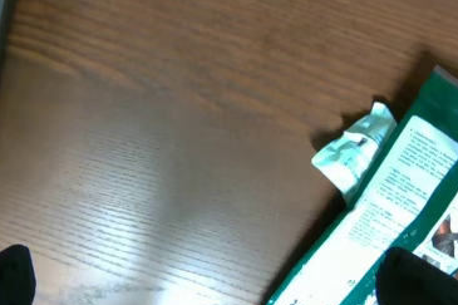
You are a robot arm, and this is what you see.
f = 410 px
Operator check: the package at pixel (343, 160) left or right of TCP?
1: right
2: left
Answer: 1
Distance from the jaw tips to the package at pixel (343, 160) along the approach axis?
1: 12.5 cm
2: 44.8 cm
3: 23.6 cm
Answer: 3
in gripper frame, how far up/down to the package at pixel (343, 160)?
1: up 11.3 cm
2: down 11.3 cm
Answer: 2
